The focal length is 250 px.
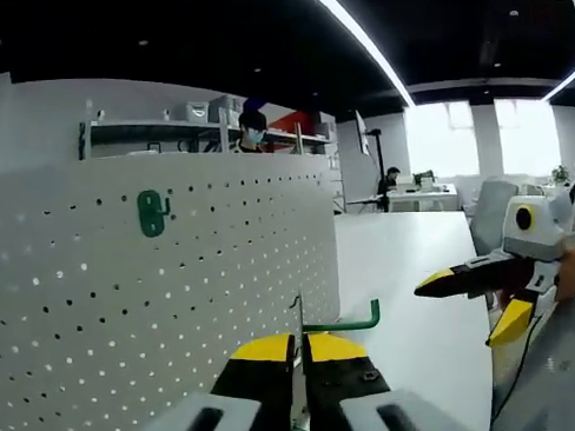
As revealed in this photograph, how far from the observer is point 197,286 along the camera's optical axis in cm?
25.7

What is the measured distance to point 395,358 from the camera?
371 millimetres

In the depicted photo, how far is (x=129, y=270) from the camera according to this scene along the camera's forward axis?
19.5 centimetres

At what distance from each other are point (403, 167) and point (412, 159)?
11.46 inches

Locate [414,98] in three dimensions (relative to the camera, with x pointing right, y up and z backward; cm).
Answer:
(273.8, 256.4, -449.4)

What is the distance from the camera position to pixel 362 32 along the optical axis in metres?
2.04

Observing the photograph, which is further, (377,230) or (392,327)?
(377,230)

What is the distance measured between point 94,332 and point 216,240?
0.567 feet

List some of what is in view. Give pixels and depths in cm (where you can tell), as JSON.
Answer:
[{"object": "white perforated mounting plate", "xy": [91, 318], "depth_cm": 15.7}, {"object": "green hook assembly", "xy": [357, 325]}]

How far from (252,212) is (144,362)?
9.05 inches

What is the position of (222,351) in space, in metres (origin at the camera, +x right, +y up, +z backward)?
(-0.084, -0.173, -0.277)

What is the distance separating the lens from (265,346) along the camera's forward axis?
3.57 inches

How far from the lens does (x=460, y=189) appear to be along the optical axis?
4.39m

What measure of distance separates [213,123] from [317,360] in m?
2.83

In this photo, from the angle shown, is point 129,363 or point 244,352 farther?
point 129,363

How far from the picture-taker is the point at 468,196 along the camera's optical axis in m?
4.31

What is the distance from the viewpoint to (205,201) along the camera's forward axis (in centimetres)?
26.9

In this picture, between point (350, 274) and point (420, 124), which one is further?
point (420, 124)
